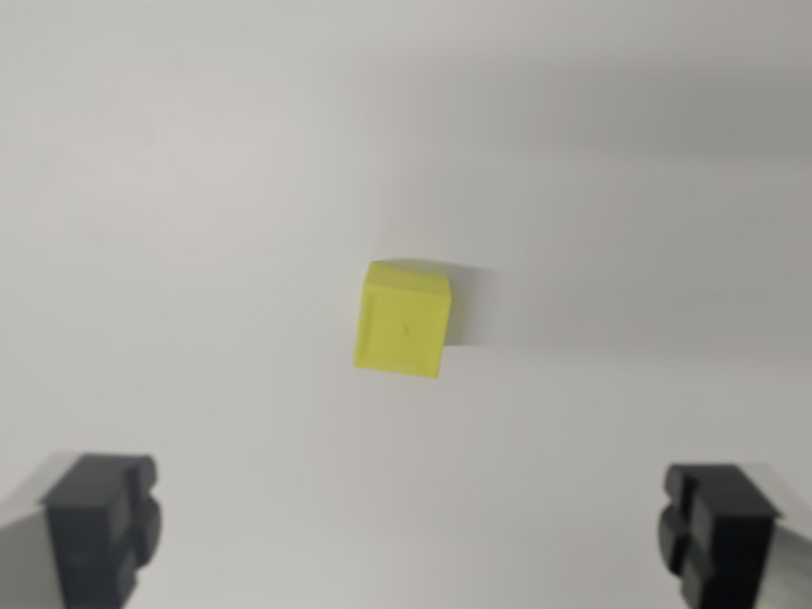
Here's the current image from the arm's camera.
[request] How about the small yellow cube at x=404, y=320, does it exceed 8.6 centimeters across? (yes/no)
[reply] no
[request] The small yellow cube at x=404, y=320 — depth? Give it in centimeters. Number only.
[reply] 38.5
